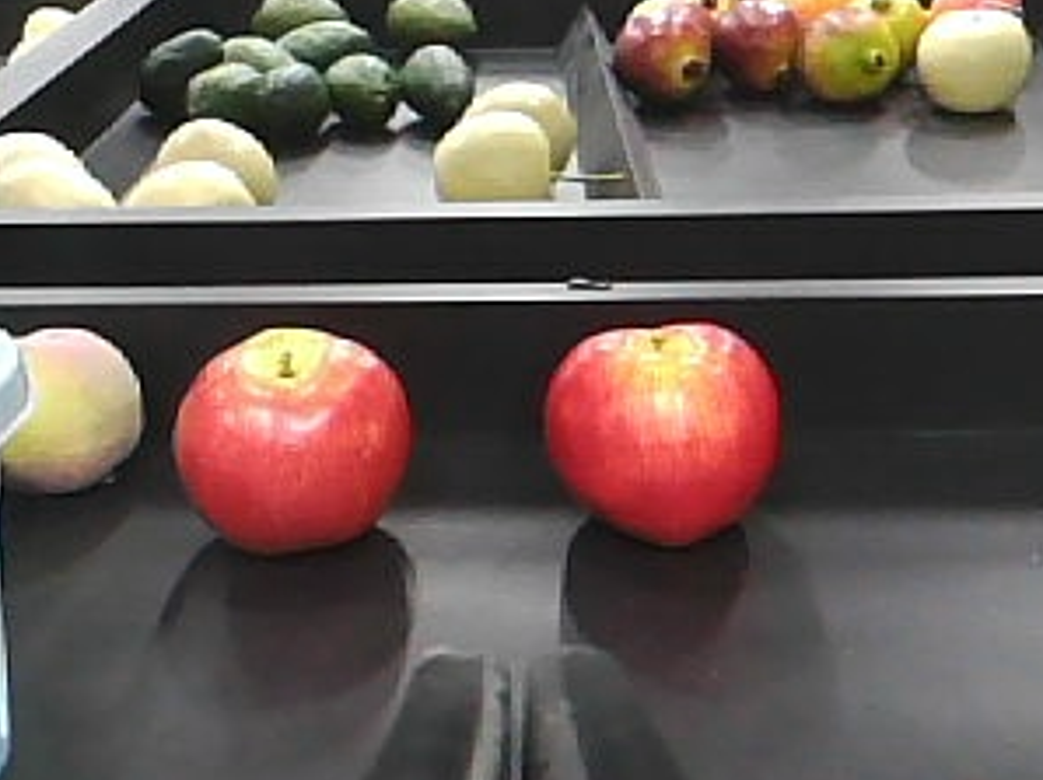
How much jaw opening does the red apple located at column 292, row 428 require (cm)?
Answer: 9.7
